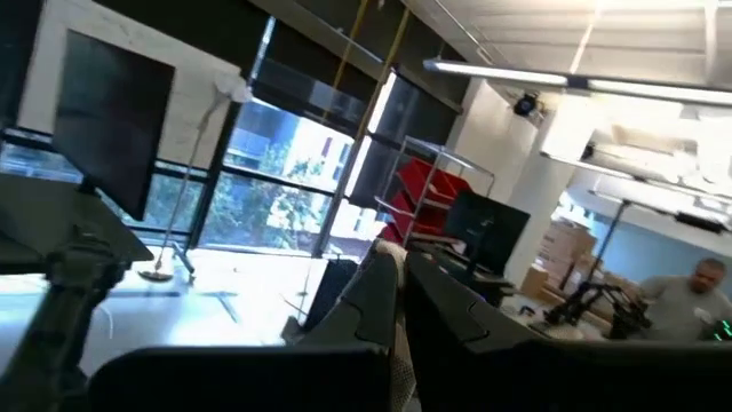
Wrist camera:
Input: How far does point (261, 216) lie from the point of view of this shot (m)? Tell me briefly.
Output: It's roughly 3.67 meters from the lens.
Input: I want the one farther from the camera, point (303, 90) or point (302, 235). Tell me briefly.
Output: The farther one is point (302, 235).
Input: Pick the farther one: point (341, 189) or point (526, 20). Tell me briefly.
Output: Point (341, 189), it's more distant.
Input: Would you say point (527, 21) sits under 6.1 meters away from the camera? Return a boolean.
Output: true
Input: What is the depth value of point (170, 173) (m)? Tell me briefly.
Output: Point (170, 173) sits about 3.01 meters away.
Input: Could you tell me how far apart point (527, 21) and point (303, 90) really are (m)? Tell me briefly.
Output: That's roughly 2.09 meters.
